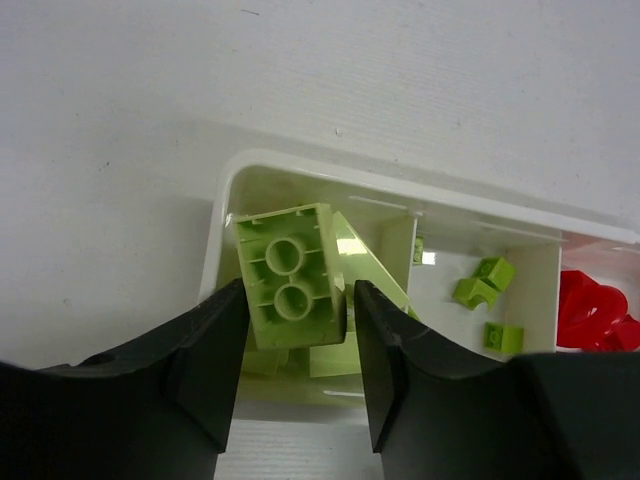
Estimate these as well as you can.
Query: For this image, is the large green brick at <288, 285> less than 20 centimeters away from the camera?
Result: yes
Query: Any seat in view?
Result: no
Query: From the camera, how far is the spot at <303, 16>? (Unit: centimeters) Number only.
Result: 22.4
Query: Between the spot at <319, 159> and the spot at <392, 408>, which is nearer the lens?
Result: spot at <392, 408>
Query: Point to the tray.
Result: <222, 214>
